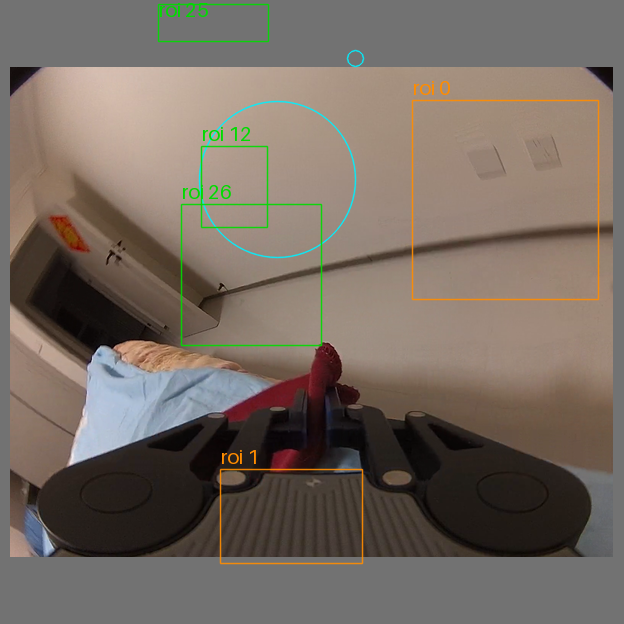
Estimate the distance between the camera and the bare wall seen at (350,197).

41.2 inches

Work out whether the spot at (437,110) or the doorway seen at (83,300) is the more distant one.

The doorway seen at (83,300)

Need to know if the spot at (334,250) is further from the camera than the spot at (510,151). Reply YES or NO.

YES

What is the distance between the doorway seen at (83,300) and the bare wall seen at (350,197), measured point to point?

157.5 inches

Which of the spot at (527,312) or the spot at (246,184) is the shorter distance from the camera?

The spot at (527,312)

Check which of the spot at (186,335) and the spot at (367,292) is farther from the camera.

The spot at (186,335)

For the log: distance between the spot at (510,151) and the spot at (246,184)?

41.7 inches

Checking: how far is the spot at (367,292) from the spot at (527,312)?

26.6 inches

